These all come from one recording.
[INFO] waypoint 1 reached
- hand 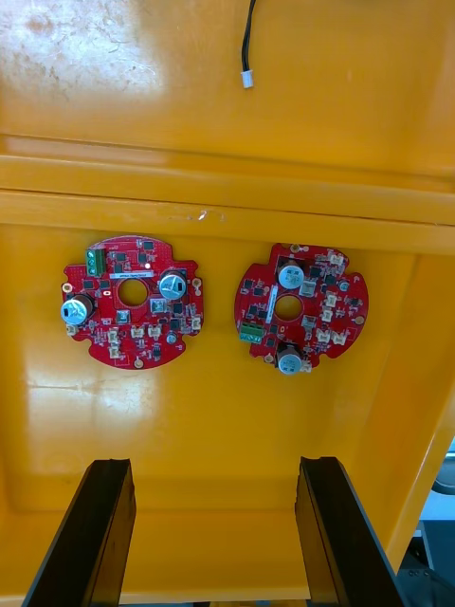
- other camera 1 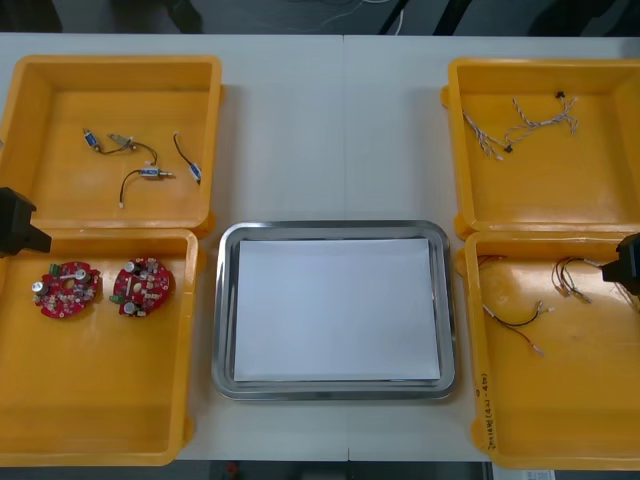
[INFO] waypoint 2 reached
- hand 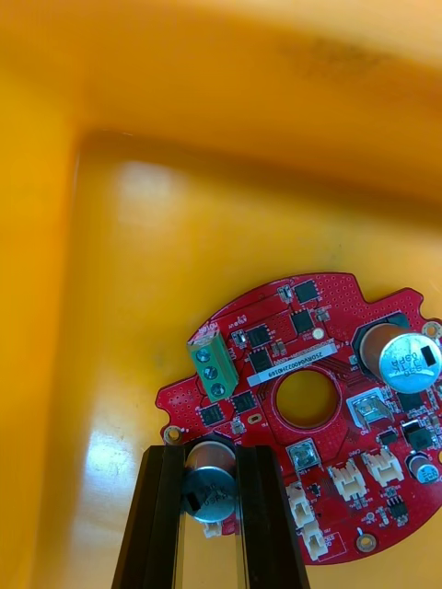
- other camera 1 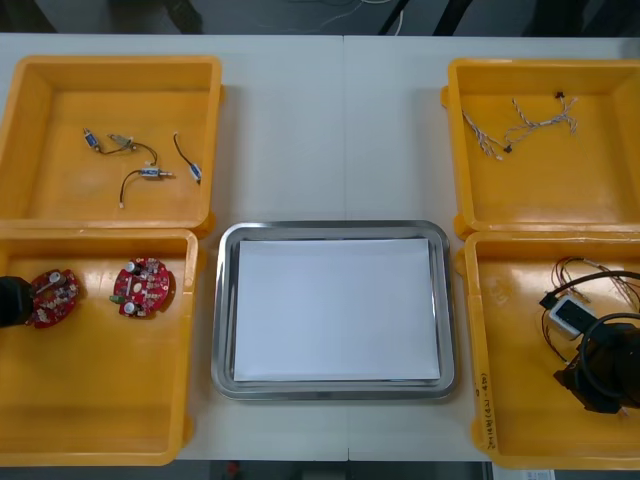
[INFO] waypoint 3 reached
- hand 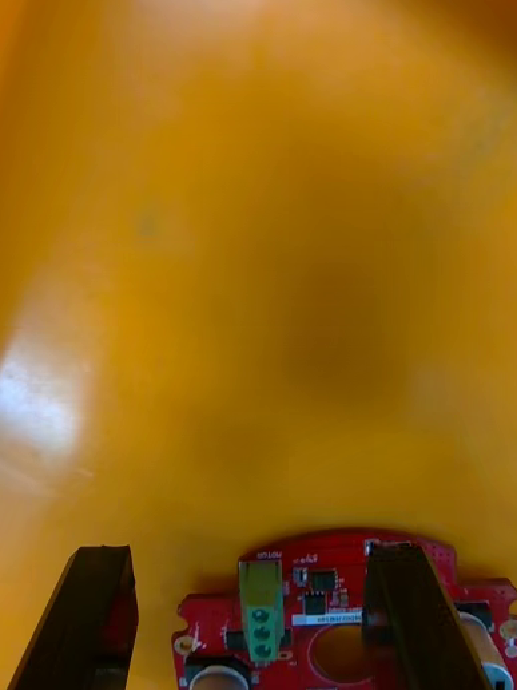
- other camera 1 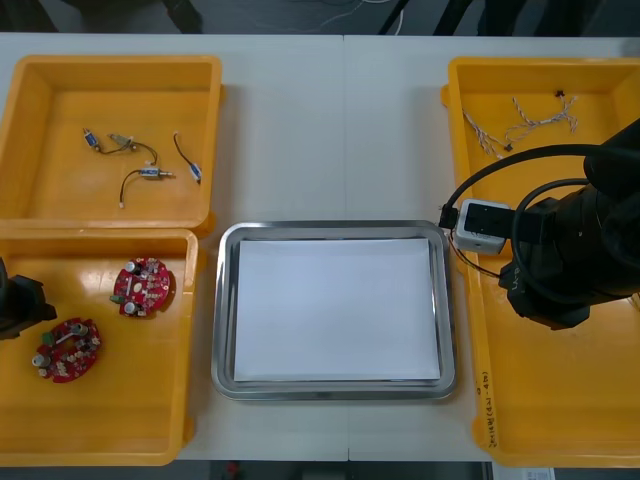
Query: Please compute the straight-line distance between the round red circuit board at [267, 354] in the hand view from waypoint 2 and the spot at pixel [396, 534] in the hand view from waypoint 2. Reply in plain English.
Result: Around 8.1 cm, point to point.
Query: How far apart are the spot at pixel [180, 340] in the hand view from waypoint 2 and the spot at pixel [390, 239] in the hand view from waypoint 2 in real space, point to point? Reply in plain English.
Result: About 7.0 cm, straight-line.
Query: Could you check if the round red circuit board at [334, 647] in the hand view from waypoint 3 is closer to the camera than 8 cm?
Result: No.
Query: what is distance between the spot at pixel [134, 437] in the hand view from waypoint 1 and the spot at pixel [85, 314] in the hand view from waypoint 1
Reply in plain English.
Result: Close to 12.7 cm.
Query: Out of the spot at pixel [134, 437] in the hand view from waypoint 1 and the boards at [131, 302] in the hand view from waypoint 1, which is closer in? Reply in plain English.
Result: The boards at [131, 302] in the hand view from waypoint 1 is in front.
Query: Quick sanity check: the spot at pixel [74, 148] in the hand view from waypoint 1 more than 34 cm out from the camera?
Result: No.
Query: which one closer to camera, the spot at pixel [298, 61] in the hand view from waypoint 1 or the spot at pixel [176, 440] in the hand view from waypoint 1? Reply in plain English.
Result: The nearer one is the spot at pixel [298, 61] in the hand view from waypoint 1.
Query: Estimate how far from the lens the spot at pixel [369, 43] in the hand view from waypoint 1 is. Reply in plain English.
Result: About 20.7 cm from the camera.
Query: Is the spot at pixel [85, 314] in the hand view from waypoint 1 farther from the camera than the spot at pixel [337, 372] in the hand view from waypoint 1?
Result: No.
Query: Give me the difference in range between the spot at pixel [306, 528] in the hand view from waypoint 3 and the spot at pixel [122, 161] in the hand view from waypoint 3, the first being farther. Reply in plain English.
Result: Approximately 3.9 cm.
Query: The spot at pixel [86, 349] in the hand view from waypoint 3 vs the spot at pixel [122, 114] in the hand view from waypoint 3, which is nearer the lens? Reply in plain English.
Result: The spot at pixel [122, 114] in the hand view from waypoint 3, it seems.
